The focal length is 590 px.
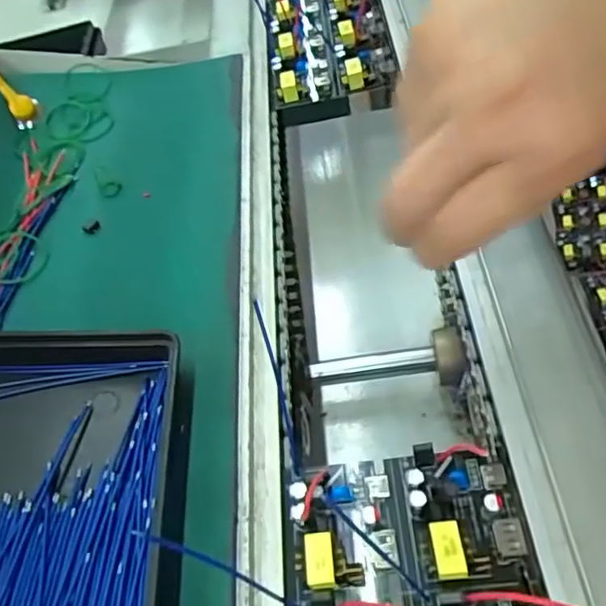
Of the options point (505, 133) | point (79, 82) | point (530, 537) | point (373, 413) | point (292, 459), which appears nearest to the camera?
point (505, 133)

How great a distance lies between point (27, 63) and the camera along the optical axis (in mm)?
434

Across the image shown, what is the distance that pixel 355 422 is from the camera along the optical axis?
38.1 centimetres

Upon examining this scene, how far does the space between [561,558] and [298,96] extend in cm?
32.2

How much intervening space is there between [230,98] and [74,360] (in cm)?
23.0

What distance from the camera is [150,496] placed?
0.234m

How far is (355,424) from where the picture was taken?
37.9cm

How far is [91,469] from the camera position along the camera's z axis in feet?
0.799

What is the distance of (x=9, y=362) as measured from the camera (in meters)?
0.265

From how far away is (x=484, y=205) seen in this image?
0.174 metres

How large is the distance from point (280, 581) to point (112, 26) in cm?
78.8

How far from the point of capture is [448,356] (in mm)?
347

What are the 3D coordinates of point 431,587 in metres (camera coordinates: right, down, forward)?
(0.047, 0.105, 0.218)

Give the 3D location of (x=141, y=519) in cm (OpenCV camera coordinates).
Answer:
(-6.3, 8.5, 22.9)

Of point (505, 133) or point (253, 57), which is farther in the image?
point (253, 57)

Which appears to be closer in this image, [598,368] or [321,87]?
[598,368]

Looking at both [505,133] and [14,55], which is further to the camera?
[14,55]

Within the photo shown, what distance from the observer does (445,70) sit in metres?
0.166

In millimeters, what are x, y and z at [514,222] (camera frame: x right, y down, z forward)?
(63, -24, 176)

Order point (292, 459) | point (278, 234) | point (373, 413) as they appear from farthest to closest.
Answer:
point (373, 413), point (278, 234), point (292, 459)

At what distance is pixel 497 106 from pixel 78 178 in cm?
30.3

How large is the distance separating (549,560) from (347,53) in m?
0.335

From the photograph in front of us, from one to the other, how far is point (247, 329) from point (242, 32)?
30.6cm
